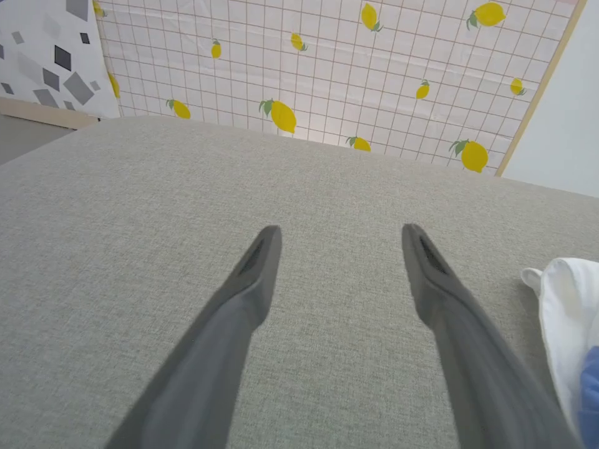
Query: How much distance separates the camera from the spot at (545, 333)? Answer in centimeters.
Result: 18.0cm
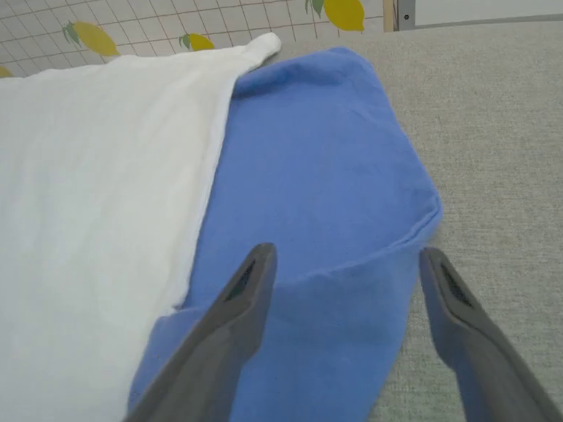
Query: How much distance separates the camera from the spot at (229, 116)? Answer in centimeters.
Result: 24.9cm
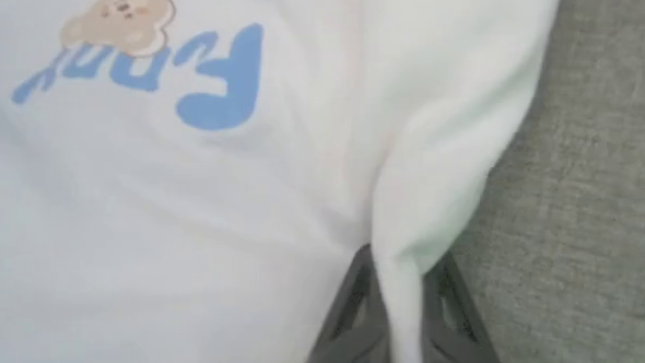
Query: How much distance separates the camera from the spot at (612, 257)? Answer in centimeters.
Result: 8.9cm
